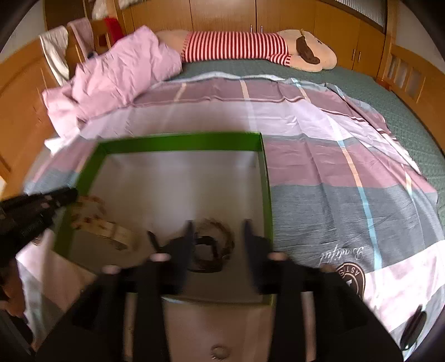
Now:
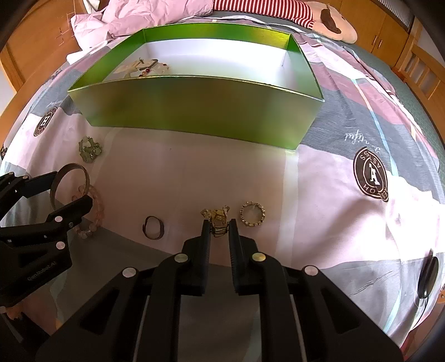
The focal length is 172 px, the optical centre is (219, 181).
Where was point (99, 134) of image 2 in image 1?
[92, 277]
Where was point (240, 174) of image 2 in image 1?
[210, 328]
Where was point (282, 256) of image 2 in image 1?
out of view
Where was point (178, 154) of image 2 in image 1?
hidden
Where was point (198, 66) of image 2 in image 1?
[163, 191]
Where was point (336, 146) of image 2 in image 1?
hidden
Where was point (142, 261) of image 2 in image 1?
out of view
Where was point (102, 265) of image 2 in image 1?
out of view
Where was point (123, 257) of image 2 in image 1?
out of view
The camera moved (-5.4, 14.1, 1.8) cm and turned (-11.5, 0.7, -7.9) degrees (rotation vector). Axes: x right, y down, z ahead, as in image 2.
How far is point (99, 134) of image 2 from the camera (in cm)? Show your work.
In image 1: (92, 277)
Lens distortion: too large to triangulate
Depth by eye ≈ 17.7 cm
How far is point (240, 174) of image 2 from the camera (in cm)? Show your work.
In image 1: (210, 328)
Lens distortion: too large to triangulate
Depth by eye ≈ 15.6 cm
